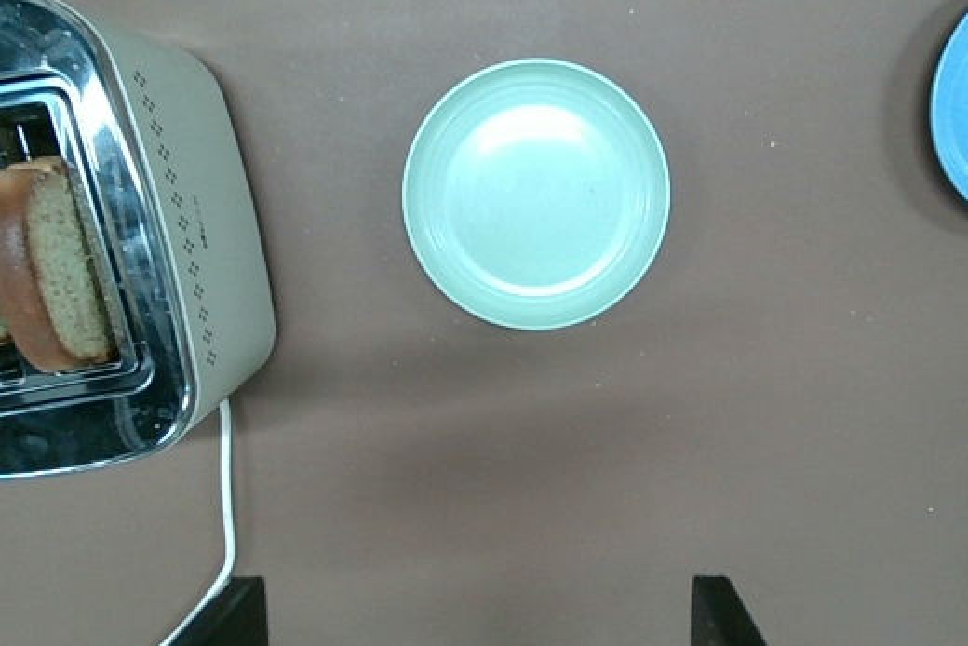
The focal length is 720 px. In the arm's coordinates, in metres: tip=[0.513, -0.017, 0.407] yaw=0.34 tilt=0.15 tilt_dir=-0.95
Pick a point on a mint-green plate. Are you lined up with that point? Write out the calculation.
Mint-green plate: at (538, 194)
Where the gripper would land: (492, 281)
Offset right in the image ≈ 0.037 m
Offset up in the image ≈ 0.065 m
Image right, in the arm's axes = (cos(yaw), sin(yaw)) = (cos(0.34), sin(0.34)) = (0.943, 0.333)
Image up, in the arm's axes = (-sin(yaw), cos(yaw)) = (-0.333, 0.943)
Move = offset right * image right + offset up * image up = 0.037 * (0.943, 0.333) + 0.065 * (-0.333, 0.943) = (0.013, 0.074) m
Goal = tip + move = (0.513, -0.017) + (0.013, 0.074) = (0.526, 0.057) m
Distance to move = sqrt(0.013^2 + 0.074^2) = 0.075 m
Lined up (within 0.02 m)? 0.075 >= 0.02, so no
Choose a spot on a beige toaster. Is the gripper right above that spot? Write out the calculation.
Beige toaster: at (205, 235)
Where the gripper would land: (492, 281)
Offset right in the image ≈ -0.170 m
Offset up in the image ≈ 0.052 m
Image right, in the arm's axes = (cos(yaw), sin(yaw)) = (cos(0.34), sin(0.34)) = (0.943, 0.333)
Image up, in the arm's axes = (-sin(yaw), cos(yaw)) = (-0.333, 0.943)
Move = offset right * image right + offset up * image up = -0.170 * (0.943, 0.333) + 0.052 * (-0.333, 0.943) = (-0.178, -0.008) m
Goal = tip + move = (0.513, -0.017) + (-0.178, -0.008) = (0.335, -0.025) m
Distance to move = sqrt((-0.178)^2 + (-0.008)^2) = 0.178 m
Lined up (within 0.02 m)? 0.178 >= 0.02, so no
